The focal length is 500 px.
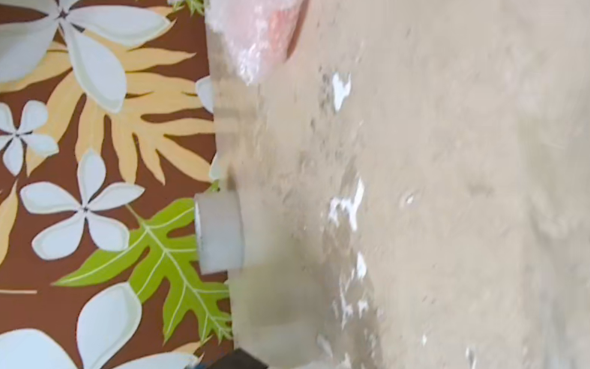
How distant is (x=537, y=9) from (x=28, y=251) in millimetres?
829

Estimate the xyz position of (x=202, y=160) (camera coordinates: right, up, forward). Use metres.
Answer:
(-0.138, 0.038, 0.906)

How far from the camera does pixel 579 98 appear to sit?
0.405 feet

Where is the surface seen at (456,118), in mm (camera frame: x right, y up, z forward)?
(62, 23, 184)

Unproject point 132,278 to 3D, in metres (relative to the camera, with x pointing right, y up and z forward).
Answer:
(-0.227, -0.130, 0.866)

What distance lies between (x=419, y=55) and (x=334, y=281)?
0.175 metres

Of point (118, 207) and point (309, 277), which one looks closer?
point (309, 277)

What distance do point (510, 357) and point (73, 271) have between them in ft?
2.565

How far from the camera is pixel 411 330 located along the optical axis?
9.41 inches

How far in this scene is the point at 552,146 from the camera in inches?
5.34

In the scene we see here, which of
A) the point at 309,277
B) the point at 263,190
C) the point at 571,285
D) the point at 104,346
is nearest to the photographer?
the point at 571,285

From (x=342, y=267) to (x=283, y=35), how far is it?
0.153 m

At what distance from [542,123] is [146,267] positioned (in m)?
0.798

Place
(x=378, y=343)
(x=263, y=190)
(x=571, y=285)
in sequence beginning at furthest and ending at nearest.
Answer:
(x=263, y=190), (x=378, y=343), (x=571, y=285)

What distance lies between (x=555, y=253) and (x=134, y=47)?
2.785ft

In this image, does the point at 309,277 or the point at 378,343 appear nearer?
the point at 378,343

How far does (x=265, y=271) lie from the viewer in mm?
566

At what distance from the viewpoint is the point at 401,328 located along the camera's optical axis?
24.8 cm

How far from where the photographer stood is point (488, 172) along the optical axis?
168 millimetres

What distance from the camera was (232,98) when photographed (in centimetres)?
67.8

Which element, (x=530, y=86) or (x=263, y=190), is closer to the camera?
(x=530, y=86)

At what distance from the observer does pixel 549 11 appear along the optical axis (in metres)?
0.132

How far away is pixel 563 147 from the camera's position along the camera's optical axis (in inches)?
5.17
